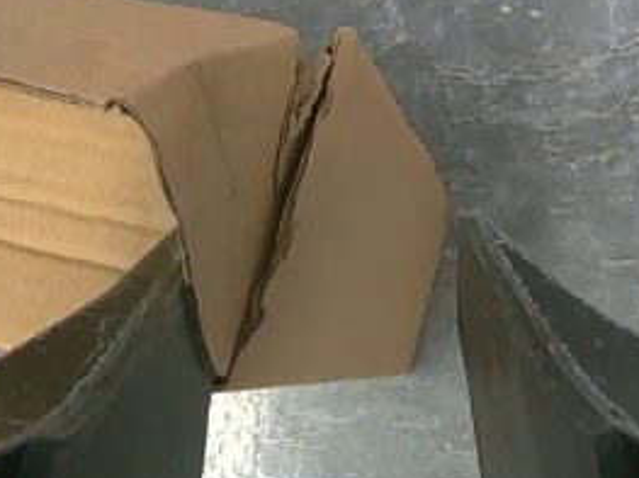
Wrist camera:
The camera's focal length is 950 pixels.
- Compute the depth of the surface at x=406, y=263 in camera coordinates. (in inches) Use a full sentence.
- Looking through the camera, the surface at x=406, y=263 is about 10.4 inches away.
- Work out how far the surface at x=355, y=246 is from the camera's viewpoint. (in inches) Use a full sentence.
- The depth of the surface at x=355, y=246 is 8.4 inches.
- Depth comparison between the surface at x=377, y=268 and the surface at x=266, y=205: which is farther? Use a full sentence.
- In this photo, of the surface at x=377, y=268 and the surface at x=266, y=205, the more distant one is the surface at x=377, y=268.
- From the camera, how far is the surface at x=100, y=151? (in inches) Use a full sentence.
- From the lens, the surface at x=100, y=151 is about 6.1 inches away.
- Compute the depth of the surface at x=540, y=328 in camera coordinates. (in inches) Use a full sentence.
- Relative to the camera, the surface at x=540, y=328 sits at a depth of 3.9 inches.
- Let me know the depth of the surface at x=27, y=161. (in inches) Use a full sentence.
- The camera is separated from the surface at x=27, y=161 by 6.2 inches.
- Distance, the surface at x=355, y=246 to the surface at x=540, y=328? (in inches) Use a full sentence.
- Going straight from the surface at x=355, y=246 to the surface at x=540, y=328 covers 4.5 inches.
